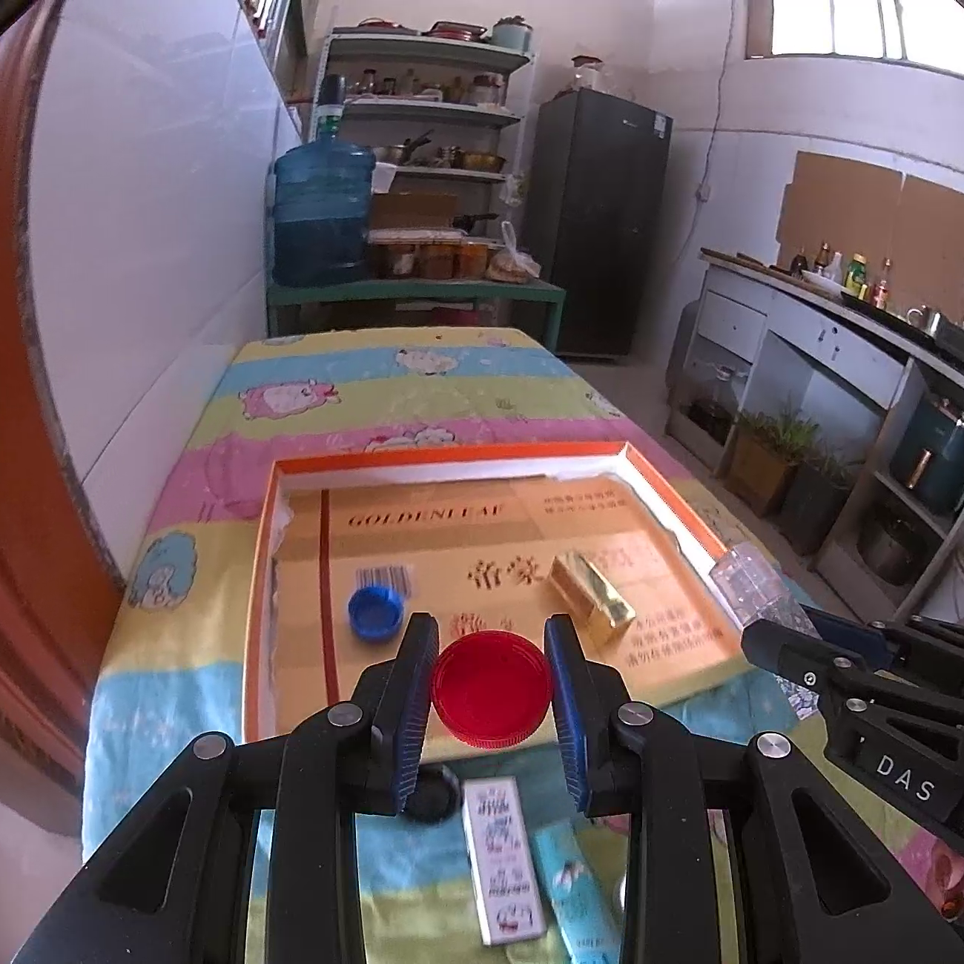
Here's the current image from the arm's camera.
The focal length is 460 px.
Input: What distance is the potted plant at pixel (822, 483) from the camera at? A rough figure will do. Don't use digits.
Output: One thousand sixty-two millimetres
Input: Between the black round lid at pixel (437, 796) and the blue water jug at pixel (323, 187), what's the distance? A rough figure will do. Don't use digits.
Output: One thousand two hundred one millimetres
